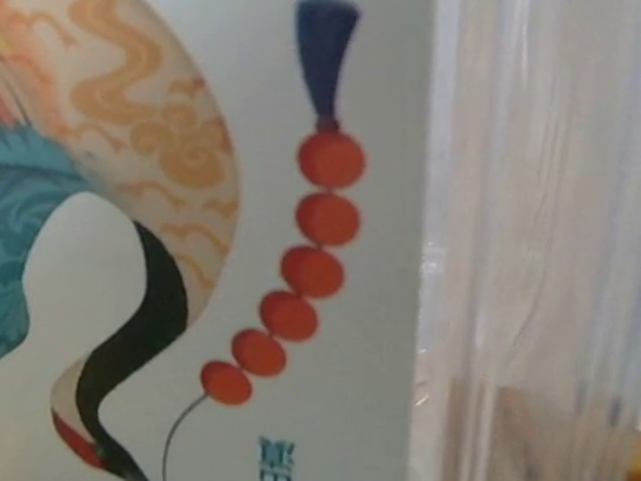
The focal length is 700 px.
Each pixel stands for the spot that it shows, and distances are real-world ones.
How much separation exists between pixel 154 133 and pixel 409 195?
2.0 centimetres

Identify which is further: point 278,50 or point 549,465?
point 549,465

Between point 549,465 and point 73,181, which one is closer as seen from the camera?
point 73,181

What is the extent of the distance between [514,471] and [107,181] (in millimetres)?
56

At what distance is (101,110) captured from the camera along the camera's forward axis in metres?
0.051

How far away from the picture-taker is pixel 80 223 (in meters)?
0.055

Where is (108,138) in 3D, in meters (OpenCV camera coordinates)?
(-0.016, -0.008, 0.052)

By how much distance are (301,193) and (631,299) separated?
201 millimetres

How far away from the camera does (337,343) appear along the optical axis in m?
0.056

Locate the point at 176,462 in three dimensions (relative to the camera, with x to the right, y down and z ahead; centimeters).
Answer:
(-1.2, 1.8, 5.9)

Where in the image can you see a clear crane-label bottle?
[232,108]

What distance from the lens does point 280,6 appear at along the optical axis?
0.048 metres

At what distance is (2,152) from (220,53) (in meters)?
0.019

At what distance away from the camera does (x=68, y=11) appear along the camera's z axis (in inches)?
1.92

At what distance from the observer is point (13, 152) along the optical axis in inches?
2.07

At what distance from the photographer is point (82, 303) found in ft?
0.186

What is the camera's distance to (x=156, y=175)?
5.3 cm
